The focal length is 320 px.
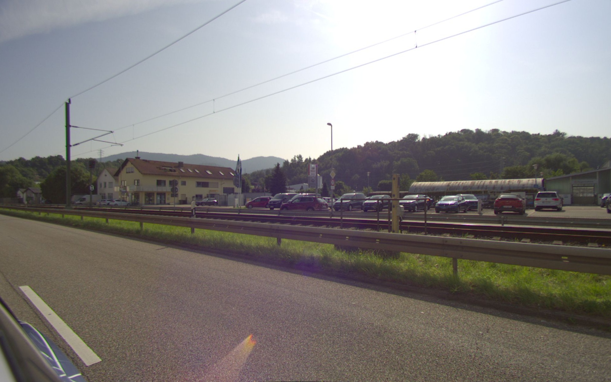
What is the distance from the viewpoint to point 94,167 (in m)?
41.8

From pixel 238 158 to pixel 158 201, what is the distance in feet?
117

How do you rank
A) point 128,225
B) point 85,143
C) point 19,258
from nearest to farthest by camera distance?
point 19,258 < point 128,225 < point 85,143

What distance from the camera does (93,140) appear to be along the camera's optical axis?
28753 millimetres

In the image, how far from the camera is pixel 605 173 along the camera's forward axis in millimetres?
44704

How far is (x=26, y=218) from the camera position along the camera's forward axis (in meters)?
25.1

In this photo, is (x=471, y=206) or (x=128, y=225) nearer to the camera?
(x=128, y=225)

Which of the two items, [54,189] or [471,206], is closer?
[471,206]

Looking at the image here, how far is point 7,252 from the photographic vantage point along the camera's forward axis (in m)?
9.01

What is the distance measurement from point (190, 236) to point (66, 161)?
78.1 ft

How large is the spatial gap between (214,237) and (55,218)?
1673 cm

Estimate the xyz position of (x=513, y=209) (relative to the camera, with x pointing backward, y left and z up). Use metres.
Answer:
(-22.42, -15.04, -1.33)

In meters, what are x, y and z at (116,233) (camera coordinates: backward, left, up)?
(-12.74, 7.40, -1.71)

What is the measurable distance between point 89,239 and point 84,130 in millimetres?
21439

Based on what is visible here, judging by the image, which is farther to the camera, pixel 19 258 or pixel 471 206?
pixel 471 206

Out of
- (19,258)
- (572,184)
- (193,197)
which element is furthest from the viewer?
(193,197)

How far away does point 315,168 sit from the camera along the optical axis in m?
35.0

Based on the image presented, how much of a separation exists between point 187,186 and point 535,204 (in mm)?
65551

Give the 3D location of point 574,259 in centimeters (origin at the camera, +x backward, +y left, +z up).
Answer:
(-397, -342, -85)

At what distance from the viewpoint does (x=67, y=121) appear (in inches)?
1080

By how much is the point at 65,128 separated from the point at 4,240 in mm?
19147

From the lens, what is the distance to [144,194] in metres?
65.3

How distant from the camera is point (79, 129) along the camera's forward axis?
28033 mm
